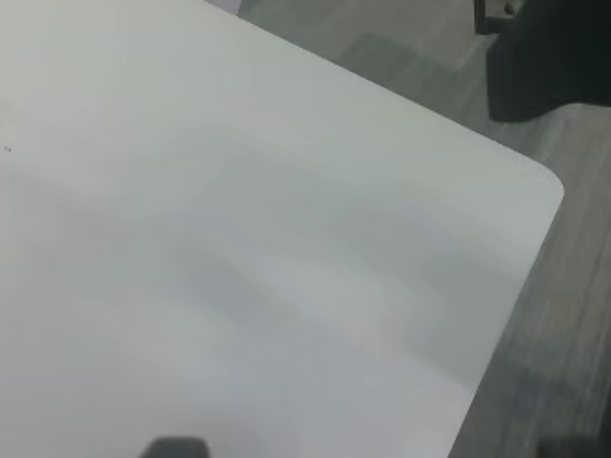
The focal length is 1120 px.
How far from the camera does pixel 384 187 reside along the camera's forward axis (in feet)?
2.021

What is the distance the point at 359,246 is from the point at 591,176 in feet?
5.424

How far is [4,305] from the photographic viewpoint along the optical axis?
18.48 inches

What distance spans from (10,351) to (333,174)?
0.221 metres

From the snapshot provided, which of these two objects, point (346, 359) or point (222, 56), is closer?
point (346, 359)

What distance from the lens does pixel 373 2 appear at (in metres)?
2.471

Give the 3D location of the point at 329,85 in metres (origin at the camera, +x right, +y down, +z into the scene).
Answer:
(0.015, -0.087, 0.679)

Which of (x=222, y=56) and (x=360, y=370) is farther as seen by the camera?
(x=222, y=56)

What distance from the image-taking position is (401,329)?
528mm

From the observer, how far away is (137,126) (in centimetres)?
59.9

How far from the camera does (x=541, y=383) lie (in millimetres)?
1648

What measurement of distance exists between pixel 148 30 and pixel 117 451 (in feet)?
1.055

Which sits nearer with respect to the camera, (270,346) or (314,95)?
(270,346)

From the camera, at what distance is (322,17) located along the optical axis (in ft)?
7.753

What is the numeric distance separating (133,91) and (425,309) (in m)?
0.208

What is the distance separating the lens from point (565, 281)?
185.4cm

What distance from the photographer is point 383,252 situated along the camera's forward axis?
570mm

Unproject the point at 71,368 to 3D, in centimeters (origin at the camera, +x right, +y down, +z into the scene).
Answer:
(-9.3, 5.5, 45.3)

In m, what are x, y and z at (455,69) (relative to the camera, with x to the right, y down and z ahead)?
(0.318, -0.340, 2.366)

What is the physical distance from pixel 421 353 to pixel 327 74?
0.230 metres

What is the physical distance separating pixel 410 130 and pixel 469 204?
6.7 cm
